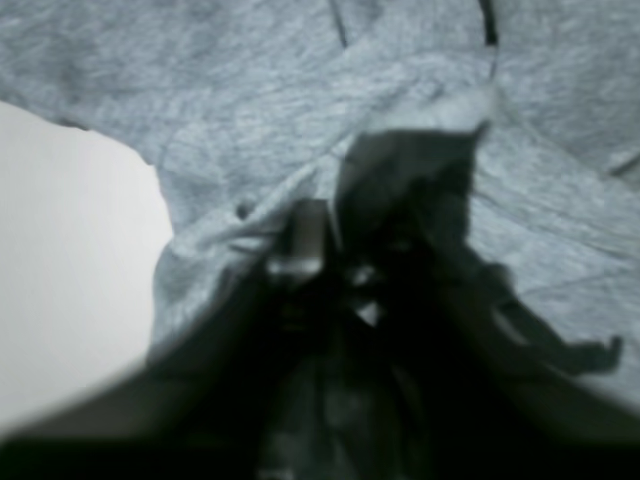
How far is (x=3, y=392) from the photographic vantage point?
0.210 meters

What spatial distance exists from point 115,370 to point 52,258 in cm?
6.7

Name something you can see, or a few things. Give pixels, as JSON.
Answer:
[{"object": "t-shirt", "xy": [264, 120]}]

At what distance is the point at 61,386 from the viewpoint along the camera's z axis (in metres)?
0.209

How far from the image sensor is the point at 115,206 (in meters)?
0.190

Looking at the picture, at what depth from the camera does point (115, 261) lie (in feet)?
0.640

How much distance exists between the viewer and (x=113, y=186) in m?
0.188

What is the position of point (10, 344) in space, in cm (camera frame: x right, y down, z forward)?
(-16.3, 5.5, 20.5)

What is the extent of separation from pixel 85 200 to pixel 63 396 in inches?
4.34

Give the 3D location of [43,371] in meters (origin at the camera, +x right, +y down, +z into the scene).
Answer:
(-0.148, 0.071, 0.208)

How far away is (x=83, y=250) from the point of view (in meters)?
0.194

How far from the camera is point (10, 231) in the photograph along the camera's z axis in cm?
19.3

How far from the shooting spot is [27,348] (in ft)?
0.673

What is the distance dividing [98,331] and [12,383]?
0.058 m
